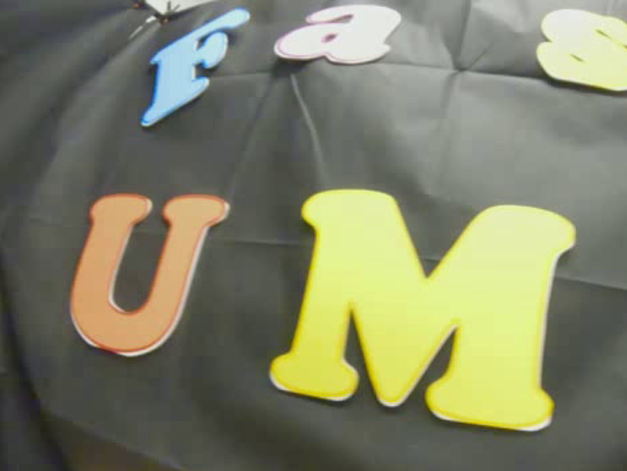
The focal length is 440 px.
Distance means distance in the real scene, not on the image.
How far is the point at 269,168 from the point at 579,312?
510mm

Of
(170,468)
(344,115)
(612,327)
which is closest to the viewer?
(612,327)

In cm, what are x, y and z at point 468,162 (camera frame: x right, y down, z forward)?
(21.2, -12.5, 58.3)

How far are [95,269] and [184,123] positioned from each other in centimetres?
34.4

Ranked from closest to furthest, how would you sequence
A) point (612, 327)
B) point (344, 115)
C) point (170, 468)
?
point (612, 327)
point (170, 468)
point (344, 115)

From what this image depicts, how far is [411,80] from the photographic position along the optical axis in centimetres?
69.1

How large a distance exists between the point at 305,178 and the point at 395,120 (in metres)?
0.172

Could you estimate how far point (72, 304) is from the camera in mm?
693

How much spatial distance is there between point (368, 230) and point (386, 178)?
3.69 inches

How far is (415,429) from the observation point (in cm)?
45.3

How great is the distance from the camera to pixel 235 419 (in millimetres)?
513

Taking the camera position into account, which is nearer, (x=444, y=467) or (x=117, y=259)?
(x=444, y=467)

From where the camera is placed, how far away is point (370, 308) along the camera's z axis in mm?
529

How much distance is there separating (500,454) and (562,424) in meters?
0.087

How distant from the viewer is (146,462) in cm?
53.1

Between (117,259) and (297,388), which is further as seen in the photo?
(117,259)

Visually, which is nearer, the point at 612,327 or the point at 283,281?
the point at 612,327

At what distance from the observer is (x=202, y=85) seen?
0.852 meters

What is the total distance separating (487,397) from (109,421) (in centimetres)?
56.3

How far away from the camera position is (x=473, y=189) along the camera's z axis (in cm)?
55.9

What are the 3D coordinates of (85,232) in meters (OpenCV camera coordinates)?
(-0.452, -0.034, 0.772)

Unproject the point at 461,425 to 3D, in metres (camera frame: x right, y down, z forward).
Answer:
(0.169, 0.252, 0.437)

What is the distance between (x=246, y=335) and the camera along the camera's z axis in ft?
1.866
